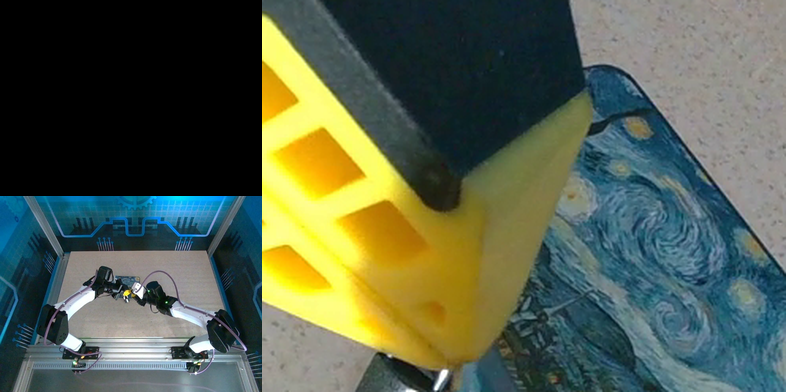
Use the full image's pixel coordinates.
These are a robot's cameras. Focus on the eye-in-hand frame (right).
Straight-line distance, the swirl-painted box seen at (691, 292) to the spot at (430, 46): 195 mm.
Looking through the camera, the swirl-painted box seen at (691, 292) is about 236 mm away.
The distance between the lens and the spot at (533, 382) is 196 mm.
